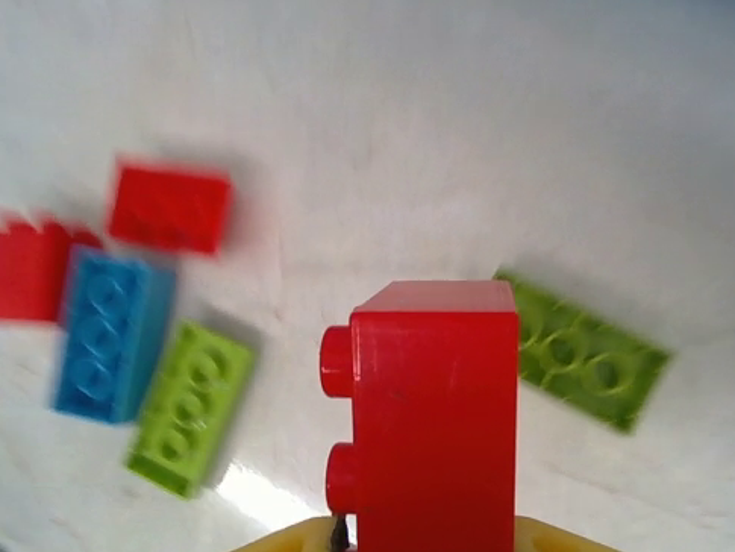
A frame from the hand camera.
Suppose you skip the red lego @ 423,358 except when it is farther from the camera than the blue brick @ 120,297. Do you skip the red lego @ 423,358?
yes
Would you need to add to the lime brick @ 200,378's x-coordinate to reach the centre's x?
yes
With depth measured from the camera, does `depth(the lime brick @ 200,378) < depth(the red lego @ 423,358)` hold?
no
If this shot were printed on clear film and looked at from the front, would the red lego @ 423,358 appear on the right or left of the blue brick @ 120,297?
right
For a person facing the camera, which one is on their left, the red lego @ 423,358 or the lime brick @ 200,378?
the red lego
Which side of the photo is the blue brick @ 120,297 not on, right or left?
right
